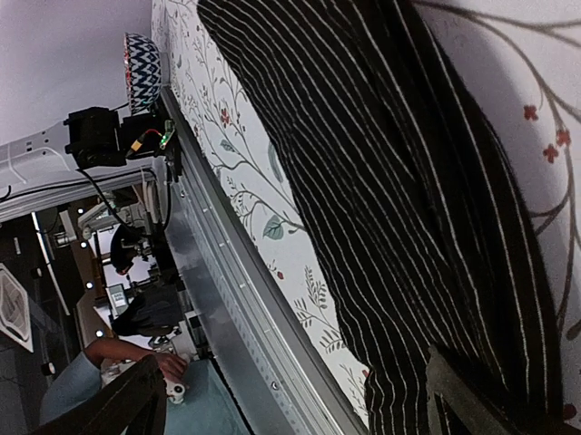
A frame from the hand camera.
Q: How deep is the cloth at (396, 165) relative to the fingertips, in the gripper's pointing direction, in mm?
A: About 21 millimeters.
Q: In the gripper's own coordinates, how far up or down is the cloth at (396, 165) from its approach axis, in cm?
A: Up by 6.4 centimeters.
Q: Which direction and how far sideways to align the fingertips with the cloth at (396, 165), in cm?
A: Right by 2.9 centimeters.
